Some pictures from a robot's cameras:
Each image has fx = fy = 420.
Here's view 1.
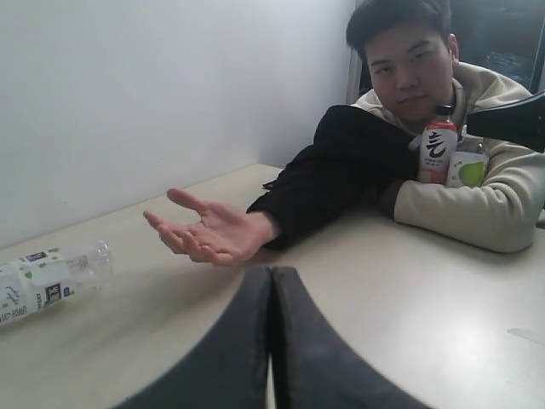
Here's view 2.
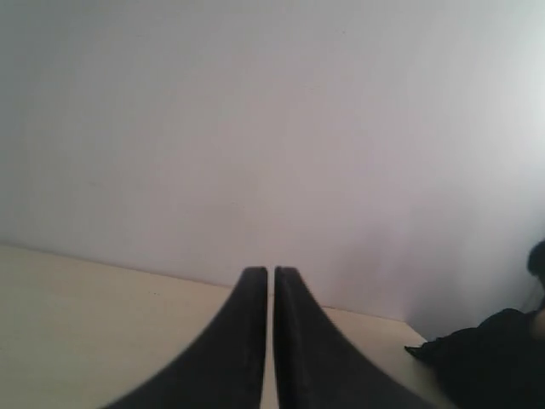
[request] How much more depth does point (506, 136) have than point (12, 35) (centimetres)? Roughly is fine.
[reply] Along the optical axis, point (506, 136) is offset behind point (12, 35) by 49 cm.
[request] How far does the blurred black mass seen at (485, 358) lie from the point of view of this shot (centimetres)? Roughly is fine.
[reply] The photo places the blurred black mass seen at (485, 358) at a depth of 80 cm.
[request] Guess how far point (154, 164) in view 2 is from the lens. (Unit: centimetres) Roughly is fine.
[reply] The camera is separated from point (154, 164) in view 2 by 66 cm.
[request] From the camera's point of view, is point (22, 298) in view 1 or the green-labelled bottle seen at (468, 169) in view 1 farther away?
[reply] Between the green-labelled bottle seen at (468, 169) in view 1 and point (22, 298) in view 1, the one lying at greater depth is the green-labelled bottle seen at (468, 169) in view 1.
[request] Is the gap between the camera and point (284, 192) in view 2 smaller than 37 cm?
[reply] No.
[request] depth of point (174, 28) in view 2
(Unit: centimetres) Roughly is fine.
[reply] The camera sees point (174, 28) in view 2 at a depth of 59 cm.
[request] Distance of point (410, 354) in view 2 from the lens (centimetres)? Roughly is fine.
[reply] The z-distance from the camera to point (410, 354) in view 2 is 93 cm.
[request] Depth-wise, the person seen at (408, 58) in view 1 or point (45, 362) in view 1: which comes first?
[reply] Comparing the person seen at (408, 58) in view 1 and point (45, 362) in view 1, the smaller distance from the camera belongs to point (45, 362) in view 1.
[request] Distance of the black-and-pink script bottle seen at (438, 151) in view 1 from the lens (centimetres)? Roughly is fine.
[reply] Looking through the camera, the black-and-pink script bottle seen at (438, 151) in view 1 is about 78 cm away.
